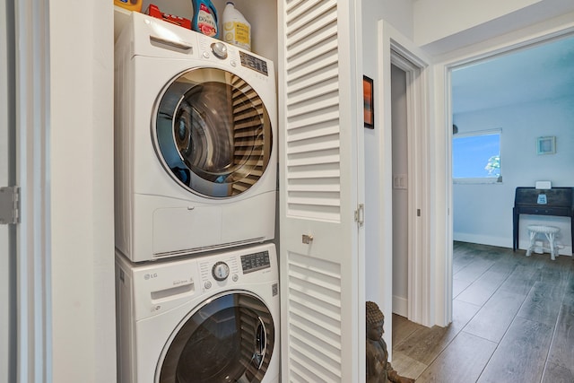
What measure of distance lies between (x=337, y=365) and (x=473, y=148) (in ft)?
17.4

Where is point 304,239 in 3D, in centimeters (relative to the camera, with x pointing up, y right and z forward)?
(-19, 7, 106)

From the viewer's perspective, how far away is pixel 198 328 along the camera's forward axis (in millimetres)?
1007

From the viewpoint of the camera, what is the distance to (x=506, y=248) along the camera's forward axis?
440 centimetres

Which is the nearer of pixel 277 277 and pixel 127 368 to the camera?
pixel 127 368

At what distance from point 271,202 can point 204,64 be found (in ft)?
2.01

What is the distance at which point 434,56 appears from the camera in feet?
6.68

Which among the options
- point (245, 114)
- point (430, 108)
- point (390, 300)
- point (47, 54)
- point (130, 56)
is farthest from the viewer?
point (430, 108)

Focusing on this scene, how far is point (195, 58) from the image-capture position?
1.00m

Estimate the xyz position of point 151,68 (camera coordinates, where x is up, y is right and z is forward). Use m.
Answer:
(0.41, -0.45, 0.90)

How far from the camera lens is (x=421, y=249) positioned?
2.09 metres

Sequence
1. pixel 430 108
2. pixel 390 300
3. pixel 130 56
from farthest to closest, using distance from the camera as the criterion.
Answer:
pixel 430 108 > pixel 390 300 > pixel 130 56

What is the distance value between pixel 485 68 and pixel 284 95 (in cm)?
306

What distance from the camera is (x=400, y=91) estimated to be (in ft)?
7.37

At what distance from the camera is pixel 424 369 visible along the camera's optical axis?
5.29 ft

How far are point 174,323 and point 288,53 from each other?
43.7 inches

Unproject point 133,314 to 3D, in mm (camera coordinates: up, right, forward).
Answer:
(-394, -493, 870)

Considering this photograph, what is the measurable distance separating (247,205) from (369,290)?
36.3 inches

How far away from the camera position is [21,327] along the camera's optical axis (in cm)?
71

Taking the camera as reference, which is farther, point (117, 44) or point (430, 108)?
point (430, 108)

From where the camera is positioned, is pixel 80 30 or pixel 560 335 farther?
pixel 560 335

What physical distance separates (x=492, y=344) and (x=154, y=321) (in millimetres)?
2123

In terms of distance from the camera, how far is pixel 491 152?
4.73m
